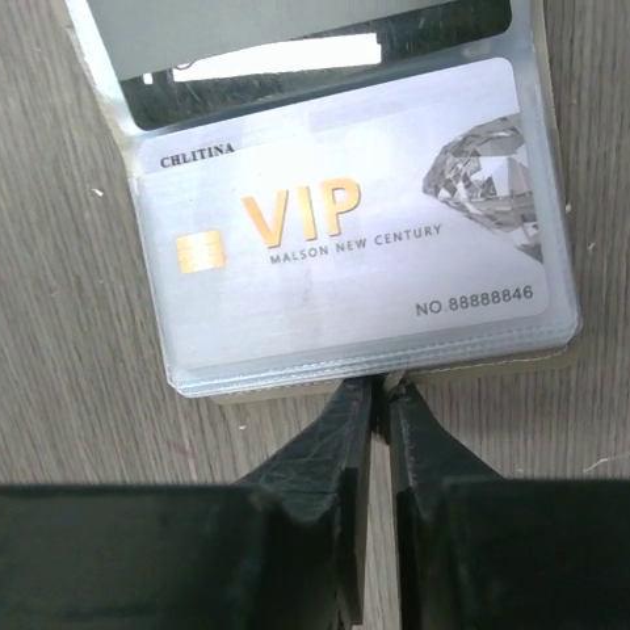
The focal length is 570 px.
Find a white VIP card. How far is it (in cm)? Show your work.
Location: (337, 215)
Opposite edges: (147, 260), (532, 185)
Span in pixels = √((532 − 147)² + (260 − 185)²) = 392 px
Actual span ≈ 8.8 cm
Distance = focal length × actual span ÷ span in pixels = 570 × 8.8 ÷ 392 = 12.8 cm
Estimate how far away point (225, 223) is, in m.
0.128
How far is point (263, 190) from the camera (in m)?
0.126
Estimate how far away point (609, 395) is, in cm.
15.9
